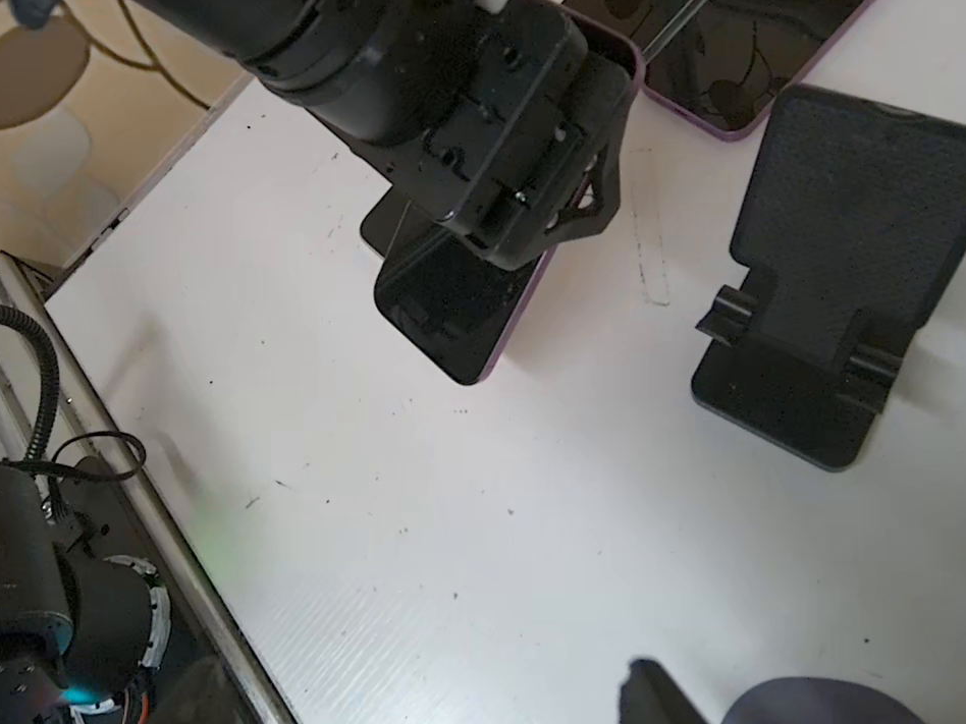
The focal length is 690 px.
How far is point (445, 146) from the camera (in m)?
0.205
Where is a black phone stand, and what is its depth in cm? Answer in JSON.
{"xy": [873, 186], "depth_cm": 22.8}
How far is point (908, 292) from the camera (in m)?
0.237
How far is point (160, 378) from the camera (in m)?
0.438
